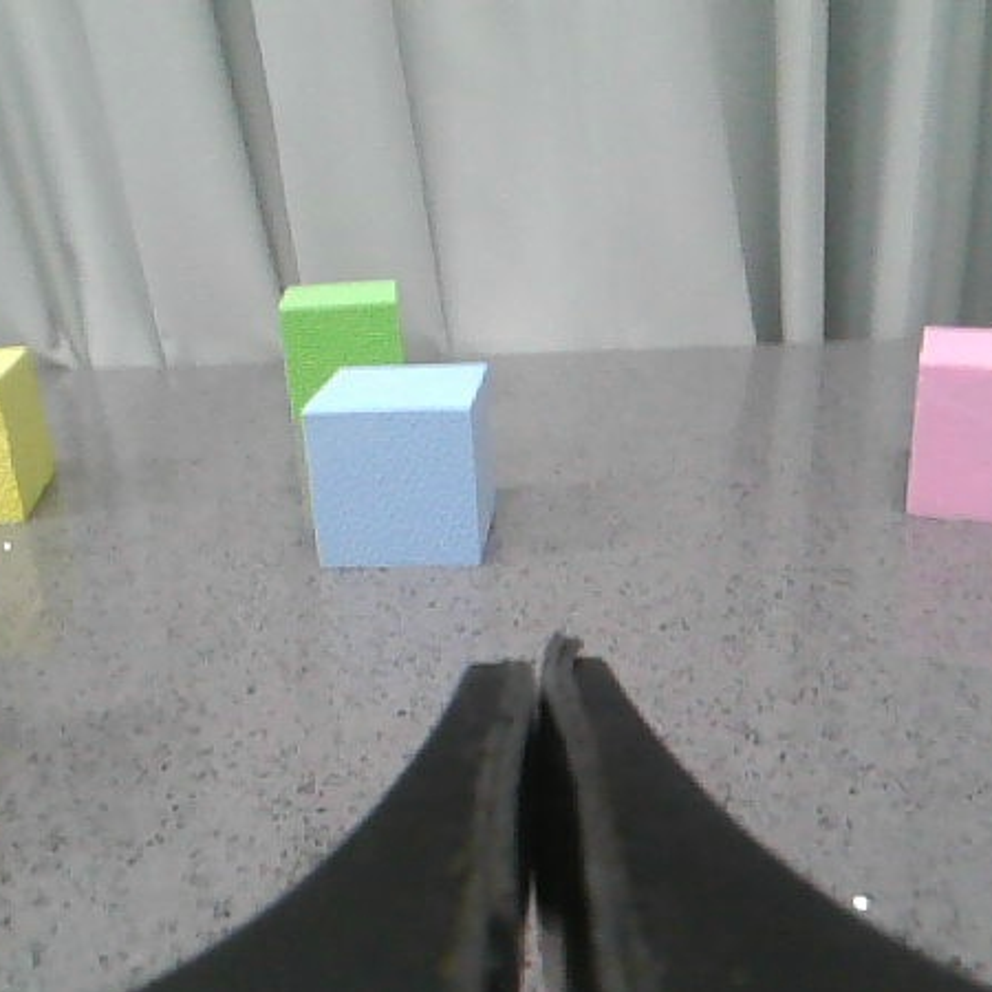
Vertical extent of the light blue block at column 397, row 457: 61mm
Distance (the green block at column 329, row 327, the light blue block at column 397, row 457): 197mm
